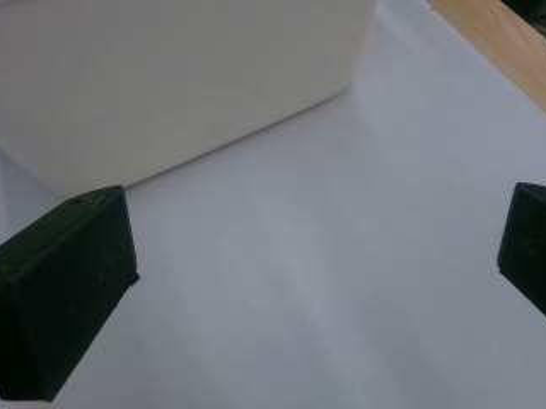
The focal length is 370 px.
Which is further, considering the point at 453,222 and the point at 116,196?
the point at 453,222

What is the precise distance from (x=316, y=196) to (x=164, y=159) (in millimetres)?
105

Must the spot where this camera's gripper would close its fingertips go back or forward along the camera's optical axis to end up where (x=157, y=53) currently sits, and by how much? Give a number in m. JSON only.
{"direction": "forward", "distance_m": 0.067}

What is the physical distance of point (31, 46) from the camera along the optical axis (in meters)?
0.15

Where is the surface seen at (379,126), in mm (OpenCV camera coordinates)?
(84, -61, 287)

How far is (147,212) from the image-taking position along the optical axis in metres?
0.26

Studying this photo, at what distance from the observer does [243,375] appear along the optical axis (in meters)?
0.21

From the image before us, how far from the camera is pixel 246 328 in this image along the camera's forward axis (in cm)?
22.0

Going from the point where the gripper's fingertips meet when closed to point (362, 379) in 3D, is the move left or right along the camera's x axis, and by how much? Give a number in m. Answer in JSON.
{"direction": "right", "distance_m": 0.037}

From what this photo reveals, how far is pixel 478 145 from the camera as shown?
0.28 meters

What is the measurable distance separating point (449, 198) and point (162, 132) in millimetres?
198

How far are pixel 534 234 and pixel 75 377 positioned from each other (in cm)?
23.0

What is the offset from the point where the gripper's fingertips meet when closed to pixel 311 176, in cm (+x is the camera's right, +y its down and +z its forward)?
(1.4, -2.7, 15.5)

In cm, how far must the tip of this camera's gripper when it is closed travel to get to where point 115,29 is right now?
12.2

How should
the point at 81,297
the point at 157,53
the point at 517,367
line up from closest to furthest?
the point at 81,297
the point at 157,53
the point at 517,367

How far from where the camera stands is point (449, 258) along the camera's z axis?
0.24 m

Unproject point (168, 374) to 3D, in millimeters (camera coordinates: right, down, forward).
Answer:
(-58, 95, 209)

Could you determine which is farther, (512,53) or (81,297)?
(512,53)

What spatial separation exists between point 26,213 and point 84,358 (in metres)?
0.11

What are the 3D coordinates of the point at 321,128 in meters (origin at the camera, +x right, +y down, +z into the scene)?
(0.038, -0.059, 0.287)

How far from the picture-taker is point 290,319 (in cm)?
22.1

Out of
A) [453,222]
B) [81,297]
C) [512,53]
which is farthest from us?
[512,53]

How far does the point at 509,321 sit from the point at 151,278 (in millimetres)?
221

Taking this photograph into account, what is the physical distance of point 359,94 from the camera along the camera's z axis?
30.2cm

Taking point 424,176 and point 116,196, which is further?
point 424,176

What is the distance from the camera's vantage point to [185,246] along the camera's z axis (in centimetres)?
24.4

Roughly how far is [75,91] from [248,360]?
165mm
